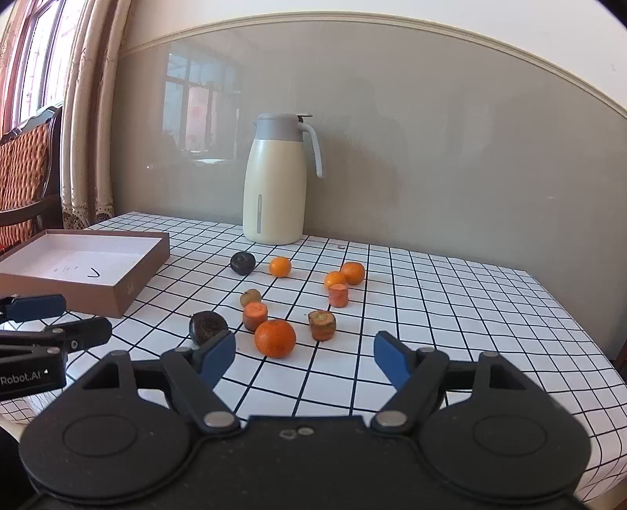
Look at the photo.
If you measured straight from the browner carrot stub at (321, 324) to the large orange at (275, 338) with a ruler, what would you get?
a. 4.2 cm
b. 6.2 cm
Answer:
b
Determine the physical width of the large orange.
a. 4.4 cm
b. 2.2 cm
c. 17.7 cm
d. 8.8 cm
Answer:
a
Which of these is closer to the viewer: the small greenish-brown fruit or the large orange?
a. the small greenish-brown fruit
b. the large orange
Answer:
b
How about the browner carrot stub, does it exceed 1.6 cm across?
a. Yes
b. No
Answer:
a
